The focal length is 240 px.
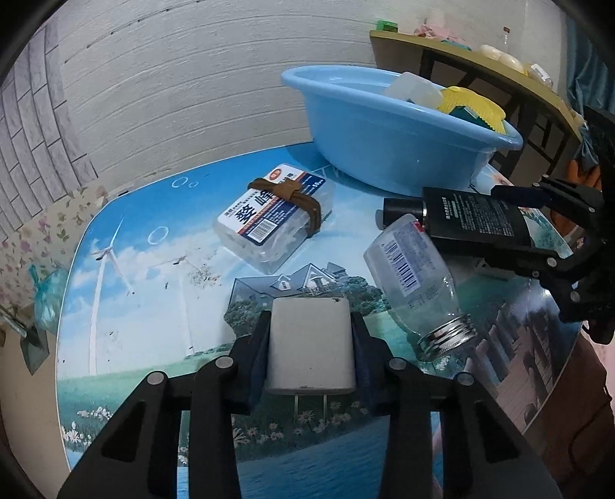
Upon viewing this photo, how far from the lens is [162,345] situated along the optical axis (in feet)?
0.385

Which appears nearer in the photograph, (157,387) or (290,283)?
(157,387)

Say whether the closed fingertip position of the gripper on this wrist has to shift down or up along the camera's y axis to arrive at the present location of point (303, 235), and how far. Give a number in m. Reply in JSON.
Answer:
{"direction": "up", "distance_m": 0.049}

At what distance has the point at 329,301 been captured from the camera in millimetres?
111

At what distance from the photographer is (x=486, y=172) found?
0.869 ft

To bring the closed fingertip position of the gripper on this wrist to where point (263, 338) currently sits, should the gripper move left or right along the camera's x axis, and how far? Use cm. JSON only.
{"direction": "left", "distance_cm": 1.9}

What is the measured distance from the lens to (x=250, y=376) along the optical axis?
2.89 inches

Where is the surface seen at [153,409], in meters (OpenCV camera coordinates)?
(-0.048, 0.047, 0.049)

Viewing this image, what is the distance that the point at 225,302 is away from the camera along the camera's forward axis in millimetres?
138

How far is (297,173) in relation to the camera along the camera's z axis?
0.167m

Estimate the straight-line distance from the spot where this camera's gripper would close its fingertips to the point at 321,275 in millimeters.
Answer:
32

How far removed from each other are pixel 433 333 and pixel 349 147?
152 mm

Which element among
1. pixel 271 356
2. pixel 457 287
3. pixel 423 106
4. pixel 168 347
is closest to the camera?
pixel 271 356

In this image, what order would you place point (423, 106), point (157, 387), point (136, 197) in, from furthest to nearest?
1. point (136, 197)
2. point (423, 106)
3. point (157, 387)

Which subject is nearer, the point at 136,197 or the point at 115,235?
the point at 115,235

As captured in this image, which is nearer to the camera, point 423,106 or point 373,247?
point 373,247

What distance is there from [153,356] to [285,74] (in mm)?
246

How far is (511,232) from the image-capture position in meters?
0.122

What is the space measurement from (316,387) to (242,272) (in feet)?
0.304

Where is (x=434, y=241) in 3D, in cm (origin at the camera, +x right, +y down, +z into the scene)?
(8.3, -1.0, 13.9)

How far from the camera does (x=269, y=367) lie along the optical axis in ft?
0.301

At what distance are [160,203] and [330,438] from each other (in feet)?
0.802

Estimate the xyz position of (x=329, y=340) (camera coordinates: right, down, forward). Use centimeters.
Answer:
(0.9, 3.6, 9.7)

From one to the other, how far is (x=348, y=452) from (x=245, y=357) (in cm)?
7.2

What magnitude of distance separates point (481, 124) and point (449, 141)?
0.184 ft

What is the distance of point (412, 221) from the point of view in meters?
0.126

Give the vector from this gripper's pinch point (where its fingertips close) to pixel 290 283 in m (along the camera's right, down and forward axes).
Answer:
(-0.012, -0.018, 0.017)
